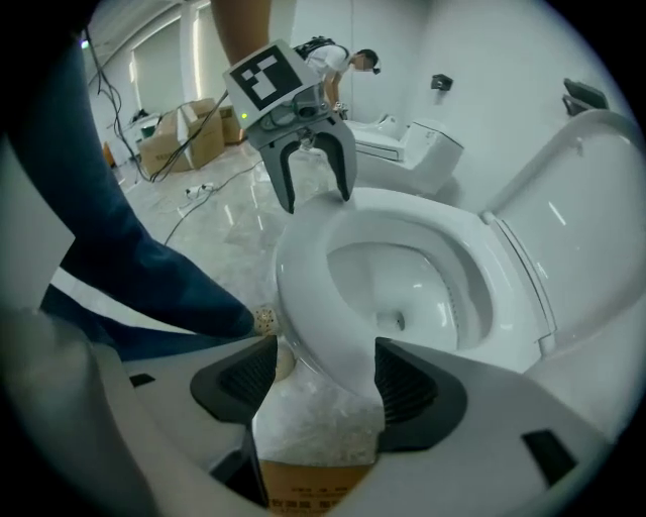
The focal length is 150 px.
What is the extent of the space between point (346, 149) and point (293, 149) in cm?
6.6

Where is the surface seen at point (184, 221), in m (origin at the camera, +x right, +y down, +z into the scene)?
(-0.845, -0.228, 0.737)

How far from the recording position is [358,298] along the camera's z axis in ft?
1.23

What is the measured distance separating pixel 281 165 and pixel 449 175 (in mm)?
892

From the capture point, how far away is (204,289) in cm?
29.2

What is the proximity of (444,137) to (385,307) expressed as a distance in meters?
0.78

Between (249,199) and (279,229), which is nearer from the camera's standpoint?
(279,229)

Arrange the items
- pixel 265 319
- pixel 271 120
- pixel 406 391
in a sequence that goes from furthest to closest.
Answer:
pixel 265 319, pixel 271 120, pixel 406 391

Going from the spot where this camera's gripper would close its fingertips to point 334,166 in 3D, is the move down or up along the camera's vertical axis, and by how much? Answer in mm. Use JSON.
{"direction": "up", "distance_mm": 178}

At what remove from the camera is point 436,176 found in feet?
2.02

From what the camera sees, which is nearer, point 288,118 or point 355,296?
point 288,118

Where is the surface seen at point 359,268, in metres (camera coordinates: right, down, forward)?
(0.085, 0.021, 0.335)

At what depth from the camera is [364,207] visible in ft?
0.74

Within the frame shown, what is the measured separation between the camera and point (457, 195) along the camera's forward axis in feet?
2.27

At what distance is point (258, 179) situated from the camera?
1075mm

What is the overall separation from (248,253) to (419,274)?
66.9 cm

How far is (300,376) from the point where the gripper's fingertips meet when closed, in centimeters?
44.5

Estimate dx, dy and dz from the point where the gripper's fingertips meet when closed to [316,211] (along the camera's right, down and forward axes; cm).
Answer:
(0.0, -11.6, 9.3)

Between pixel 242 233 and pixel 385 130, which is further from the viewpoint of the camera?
pixel 385 130

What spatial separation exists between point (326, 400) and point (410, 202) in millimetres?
579

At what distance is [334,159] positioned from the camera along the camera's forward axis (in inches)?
7.15

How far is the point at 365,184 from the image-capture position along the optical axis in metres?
0.77

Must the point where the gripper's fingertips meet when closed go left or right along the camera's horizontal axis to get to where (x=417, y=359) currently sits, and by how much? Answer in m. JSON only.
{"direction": "right", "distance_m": 0.056}

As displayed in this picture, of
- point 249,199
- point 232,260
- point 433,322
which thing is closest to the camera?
point 433,322

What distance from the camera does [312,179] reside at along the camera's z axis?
45.17 inches

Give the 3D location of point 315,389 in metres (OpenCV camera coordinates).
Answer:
(-0.020, 0.408, 0.392)

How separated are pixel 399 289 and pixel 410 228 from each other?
189mm
